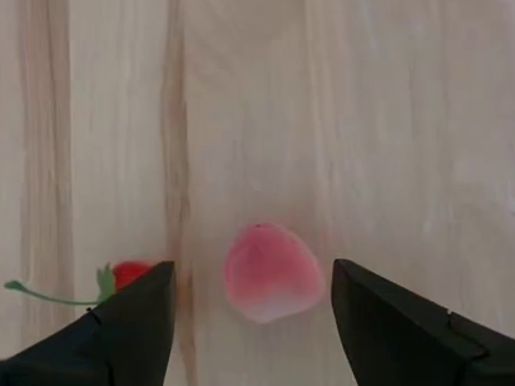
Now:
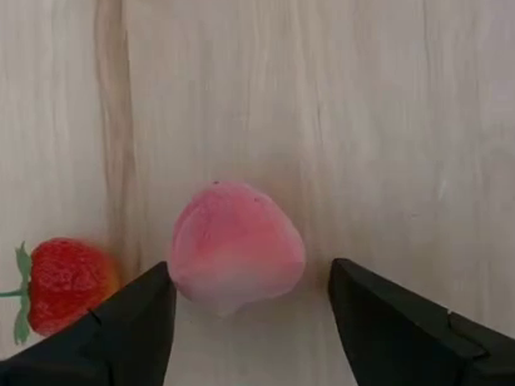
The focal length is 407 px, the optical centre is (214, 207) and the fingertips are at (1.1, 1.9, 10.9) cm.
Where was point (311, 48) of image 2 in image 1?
[326, 116]
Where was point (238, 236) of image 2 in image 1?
[276, 268]
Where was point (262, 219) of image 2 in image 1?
[294, 256]
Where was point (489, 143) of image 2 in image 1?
[459, 197]
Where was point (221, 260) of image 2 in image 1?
[261, 282]
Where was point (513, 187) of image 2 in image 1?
[478, 232]
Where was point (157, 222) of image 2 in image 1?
[205, 251]
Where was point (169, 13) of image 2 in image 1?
[219, 87]
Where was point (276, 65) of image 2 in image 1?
[299, 129]
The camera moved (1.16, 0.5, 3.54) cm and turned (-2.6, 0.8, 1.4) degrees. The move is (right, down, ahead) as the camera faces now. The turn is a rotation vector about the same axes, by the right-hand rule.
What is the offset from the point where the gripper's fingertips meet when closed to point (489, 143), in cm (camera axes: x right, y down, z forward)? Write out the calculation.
Same point in image 1: (459, 197)
Lens distortion: small
With the camera's turn undone = (459, 197) rotated by (2.6, -0.8, -1.4) degrees = (451, 173)
Shift in x = 451 − 489 = -38 px
Pixels from centre = 451 − 214 = 237 px
Depth = (focal length × move right − pixels from centre × move ahead) / shift = (407 × 1.16 − 237 × 3.54) / (-38) = (472.12 − 838.98) / (-38) = -366.86 / (-38) = 9.7 cm
Right of the camera = (x − centre x) × depth / focal length = (489 − 214) × 9.7 / 407 = 6.6 cm
Down from the camera = (y − centre y) × depth / focal length = (143 − 207) × 9.7 / 407 = -1.5 cm
From the fingertips = (right, down, depth) − fingertips = (6.6, -1.5, 9.7) − (1.1, 1.9, 10.9) = (5.5, -3.4, -1.2) cm
Between the fingers? no
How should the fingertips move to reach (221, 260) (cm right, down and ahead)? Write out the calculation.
Same point in image 1: (261, 282)
Lens distortion: small
With the camera's turn undone = (261, 282) rotated by (2.6, -0.8, -1.4) degrees = (257, 262)
Shift in x = 257 − 221 = 36 px
Pixels from centre = 257 − 214 = 43 px
Depth = (focal length × move right − pixels from centre × move ahead) / shift = (407 × 1.16 − 43 × 3.54) / 36 = (472.12 − 152.22) / 36 = 319.9 / 36 = 8.9 cm
Right of the camera = (x − centre x) × depth / focal length = (221 − 214) × 8.9 / 407 = 0.2 cm
Down from the camera = (y − centre y) × depth / focal length = (260 − 207) × 8.9 / 407 = 1.2 cm
From the fingertips = (right, down, depth) − fingertips = (0.2, 1.2, 8.9) − (1.1, 1.9, 10.9) = (-0.9, -0.7, -2.0) cm
Between the fingers? maybe
